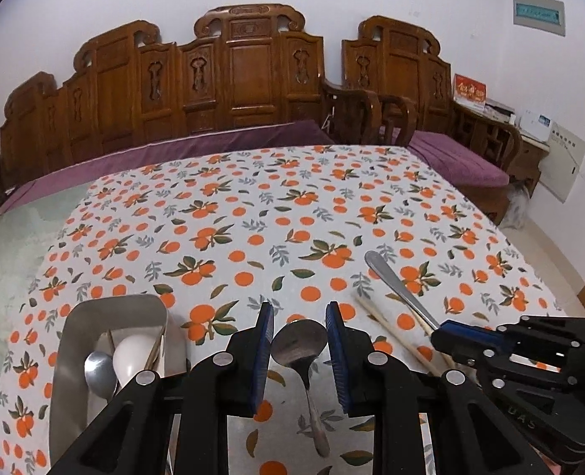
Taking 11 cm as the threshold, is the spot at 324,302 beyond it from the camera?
Yep
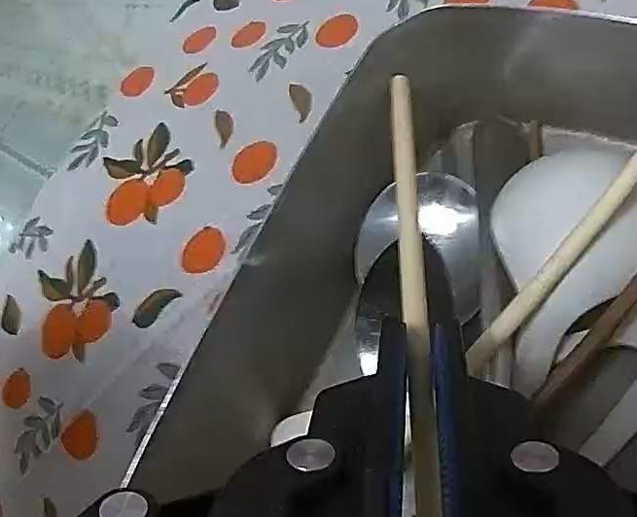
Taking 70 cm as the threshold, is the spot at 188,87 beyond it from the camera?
Nope
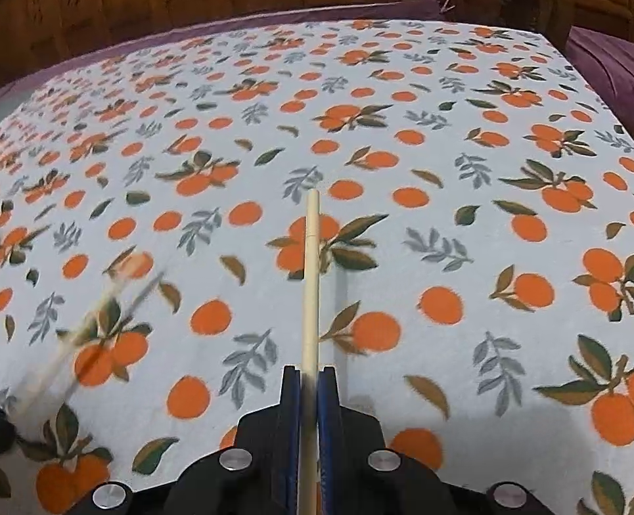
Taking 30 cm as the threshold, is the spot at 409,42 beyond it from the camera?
Yep
